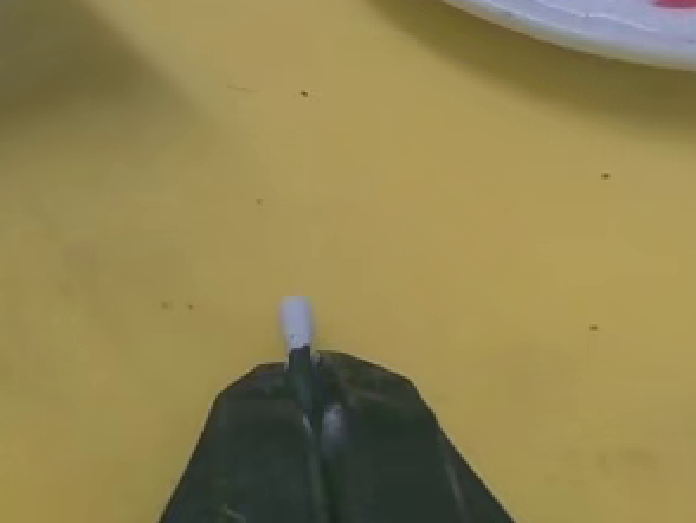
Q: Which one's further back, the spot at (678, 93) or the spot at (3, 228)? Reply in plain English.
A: The spot at (678, 93).
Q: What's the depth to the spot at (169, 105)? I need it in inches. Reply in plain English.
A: 5.3 in or so.
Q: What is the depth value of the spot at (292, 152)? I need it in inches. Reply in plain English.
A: 5.2 in, roughly.
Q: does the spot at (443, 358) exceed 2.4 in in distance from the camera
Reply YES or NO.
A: YES.
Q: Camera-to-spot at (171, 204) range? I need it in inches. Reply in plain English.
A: Roughly 4.8 in from the viewpoint.
